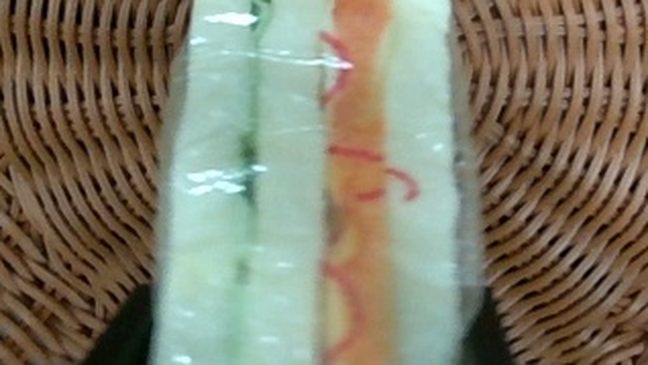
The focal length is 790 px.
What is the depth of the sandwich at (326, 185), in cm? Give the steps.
Actual size ≈ 5.5 cm
Edge pixels: (167, 176), (464, 193)
Apparent size = √((464 − 167)² + (193 − 176)²) = 297 px
Depth = focal length × actual size ÷ apparent size = 790 × 5.5 ÷ 297 = 14.6 cm
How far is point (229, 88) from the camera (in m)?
0.15
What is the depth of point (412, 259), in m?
0.14
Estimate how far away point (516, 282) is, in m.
0.22
